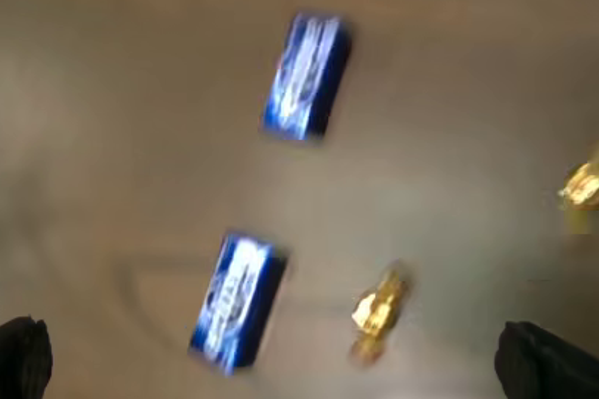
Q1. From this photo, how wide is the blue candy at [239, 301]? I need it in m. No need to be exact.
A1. Around 0.04 metres.

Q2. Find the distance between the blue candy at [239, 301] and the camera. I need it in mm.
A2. Around 284 millimetres.

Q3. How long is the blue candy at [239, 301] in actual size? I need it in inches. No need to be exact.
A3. Around 3 inches.

